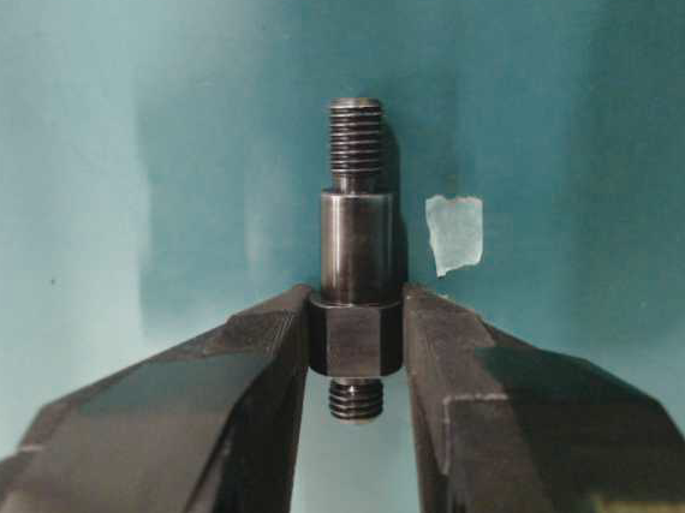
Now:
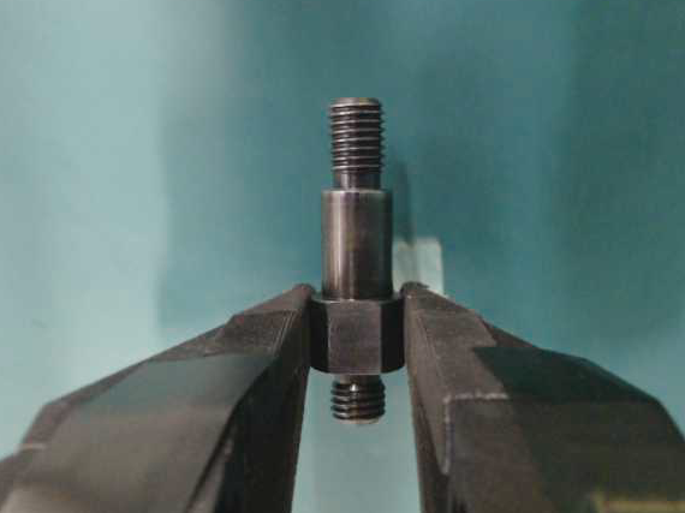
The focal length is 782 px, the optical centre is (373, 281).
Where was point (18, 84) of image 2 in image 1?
out of view
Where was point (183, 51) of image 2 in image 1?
out of view
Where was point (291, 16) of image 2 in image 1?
out of view
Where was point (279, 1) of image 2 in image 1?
out of view
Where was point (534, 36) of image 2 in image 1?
out of view
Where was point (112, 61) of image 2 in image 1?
out of view
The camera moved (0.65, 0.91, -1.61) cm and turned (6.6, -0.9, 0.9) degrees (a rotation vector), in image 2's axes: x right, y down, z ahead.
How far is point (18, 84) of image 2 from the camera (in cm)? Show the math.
Match in image 1: out of view, so can't triangulate
Depth by eye ≈ 16.5 cm
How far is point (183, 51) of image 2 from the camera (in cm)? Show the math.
Match in image 1: out of view, so can't triangulate
Depth by eye ≈ 16.5 cm
